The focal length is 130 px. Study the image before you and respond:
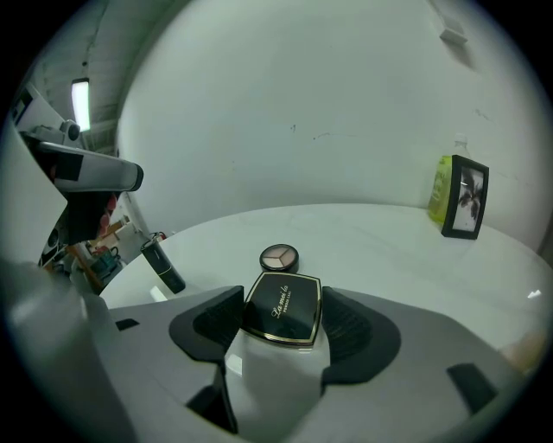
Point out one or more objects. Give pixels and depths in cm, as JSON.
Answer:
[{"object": "black tube", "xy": [162, 265], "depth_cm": 12.0}, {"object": "black square compact", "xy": [282, 305], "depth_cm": 9.9}, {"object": "round eyeshadow pan", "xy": [279, 257], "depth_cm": 16.3}]

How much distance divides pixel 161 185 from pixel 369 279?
4.188 feet

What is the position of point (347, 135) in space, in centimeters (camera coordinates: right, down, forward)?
(17.4, -22.7, 28.0)

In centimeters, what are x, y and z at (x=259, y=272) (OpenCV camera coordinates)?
(-2.8, 6.7, 16.9)

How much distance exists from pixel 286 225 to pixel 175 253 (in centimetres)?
24.2

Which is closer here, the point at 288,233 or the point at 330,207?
the point at 288,233

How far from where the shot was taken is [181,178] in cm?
63.1

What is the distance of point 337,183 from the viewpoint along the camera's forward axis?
13.63 inches

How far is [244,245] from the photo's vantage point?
22.9cm

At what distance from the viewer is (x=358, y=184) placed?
323mm

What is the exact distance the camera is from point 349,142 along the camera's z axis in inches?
11.25

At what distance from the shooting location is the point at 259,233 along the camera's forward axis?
26.0 centimetres

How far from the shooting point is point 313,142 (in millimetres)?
323

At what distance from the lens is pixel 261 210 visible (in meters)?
0.37

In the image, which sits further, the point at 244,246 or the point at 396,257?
the point at 244,246

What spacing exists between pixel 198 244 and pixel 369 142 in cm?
47.0

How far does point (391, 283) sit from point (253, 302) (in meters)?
0.15

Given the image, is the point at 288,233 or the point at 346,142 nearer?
the point at 288,233
